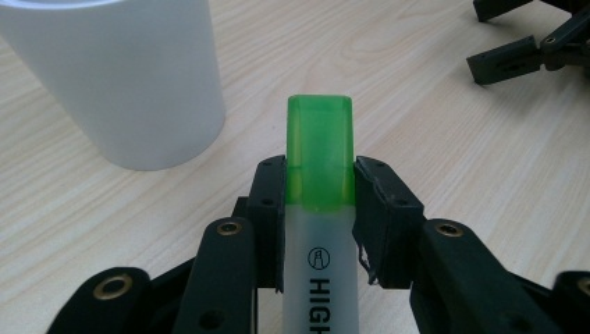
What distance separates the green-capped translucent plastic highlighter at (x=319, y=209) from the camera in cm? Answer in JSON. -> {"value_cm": 9.4}
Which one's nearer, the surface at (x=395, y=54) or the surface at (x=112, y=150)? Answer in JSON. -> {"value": "surface at (x=112, y=150)"}
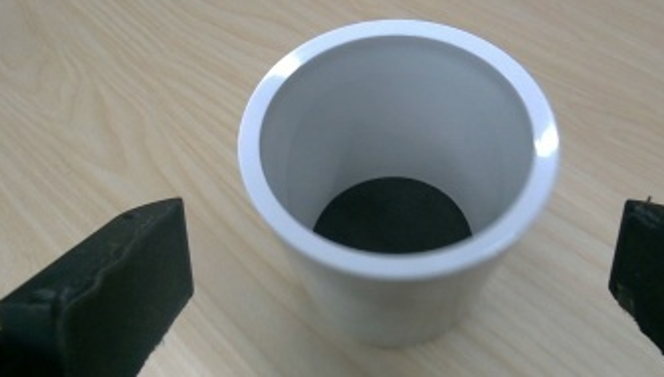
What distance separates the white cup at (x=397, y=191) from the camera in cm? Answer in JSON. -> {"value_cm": 19.9}
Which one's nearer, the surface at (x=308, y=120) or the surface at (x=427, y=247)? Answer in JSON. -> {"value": "surface at (x=308, y=120)"}
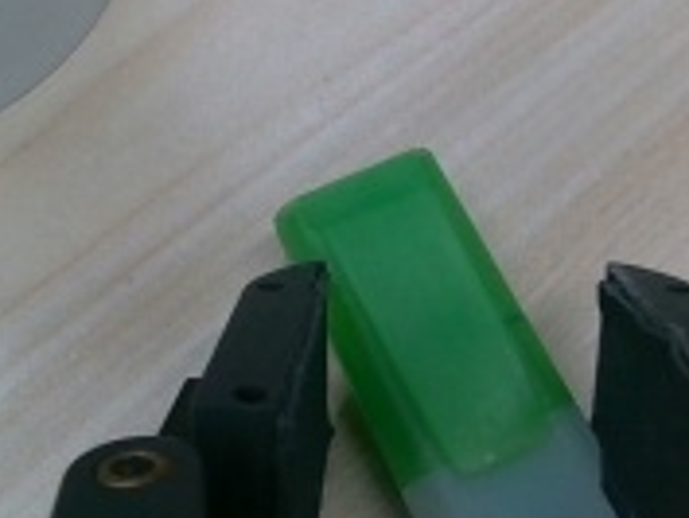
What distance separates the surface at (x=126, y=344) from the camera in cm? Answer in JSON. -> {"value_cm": 11.9}
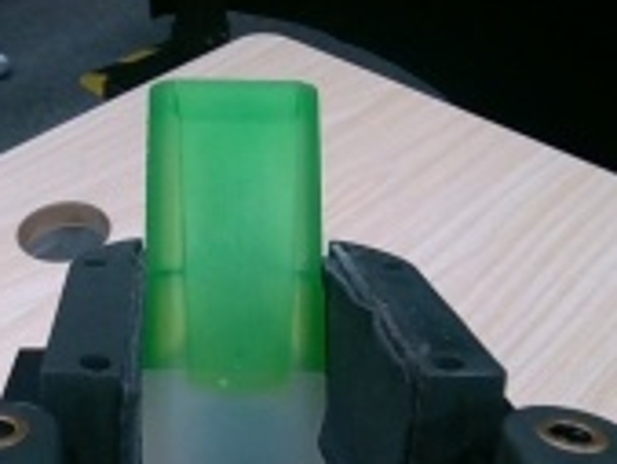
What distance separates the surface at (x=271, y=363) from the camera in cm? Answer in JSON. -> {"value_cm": 9.6}
